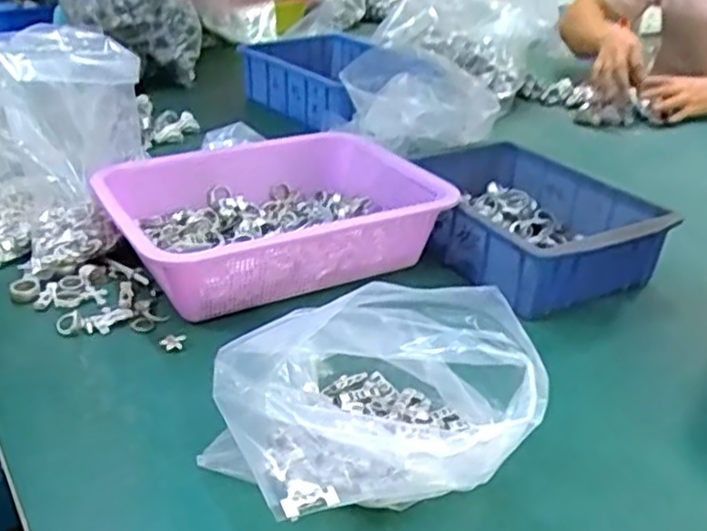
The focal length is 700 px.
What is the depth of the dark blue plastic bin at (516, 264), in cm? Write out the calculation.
Opposite edges: (415, 161), (657, 263)
True size ≈ 26.4 cm
Size in the image = √((657 - 415)² + (263 - 161)²) = 263 px
Depth = focal length × true size / size in the image = 700 × 26.4 / 263 = 70.3 cm
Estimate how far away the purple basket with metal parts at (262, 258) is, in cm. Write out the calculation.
Opposite edges: (132, 249), (459, 191)
True size ≈ 32.7 cm
Size in the image = √((459 - 132)² + (249 - 191)²) = 332 px
Depth = focal length × true size / size in the image = 700 × 32.7 / 332 = 68.9 cm
